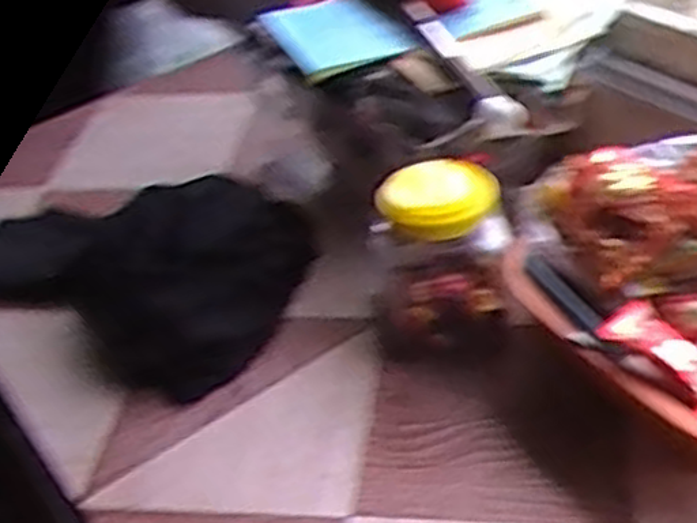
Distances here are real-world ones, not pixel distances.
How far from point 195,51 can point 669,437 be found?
0.895 metres

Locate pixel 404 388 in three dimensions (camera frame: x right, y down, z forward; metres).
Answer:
(0.049, 0.110, 0.797)

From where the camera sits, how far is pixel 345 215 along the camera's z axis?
3.150ft

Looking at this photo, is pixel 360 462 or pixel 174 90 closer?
pixel 360 462

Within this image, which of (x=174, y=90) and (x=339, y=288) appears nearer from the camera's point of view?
(x=339, y=288)

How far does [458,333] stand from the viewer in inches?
31.84

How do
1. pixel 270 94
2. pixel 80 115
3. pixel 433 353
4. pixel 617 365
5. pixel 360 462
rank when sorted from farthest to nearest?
pixel 80 115
pixel 270 94
pixel 433 353
pixel 360 462
pixel 617 365

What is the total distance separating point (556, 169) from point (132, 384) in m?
0.421

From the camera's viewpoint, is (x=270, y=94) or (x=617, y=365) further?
(x=270, y=94)

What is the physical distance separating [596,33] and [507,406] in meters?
0.397

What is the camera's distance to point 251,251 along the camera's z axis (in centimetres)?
84.7

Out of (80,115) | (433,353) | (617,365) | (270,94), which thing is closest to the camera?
(617,365)

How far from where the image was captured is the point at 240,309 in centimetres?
82.1

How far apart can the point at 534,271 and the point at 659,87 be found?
0.274m

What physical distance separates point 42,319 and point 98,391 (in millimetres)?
131

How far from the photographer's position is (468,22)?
92.7 cm

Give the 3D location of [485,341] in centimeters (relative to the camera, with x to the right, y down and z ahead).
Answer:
(11.9, 7.0, 80.1)

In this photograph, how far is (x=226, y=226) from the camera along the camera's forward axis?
2.819 feet

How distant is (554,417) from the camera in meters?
0.729

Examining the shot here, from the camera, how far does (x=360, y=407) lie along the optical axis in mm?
782

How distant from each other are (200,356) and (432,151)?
268 millimetres

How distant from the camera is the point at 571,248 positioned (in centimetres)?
77.4

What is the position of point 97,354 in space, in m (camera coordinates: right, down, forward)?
(-0.228, 0.085, 0.850)
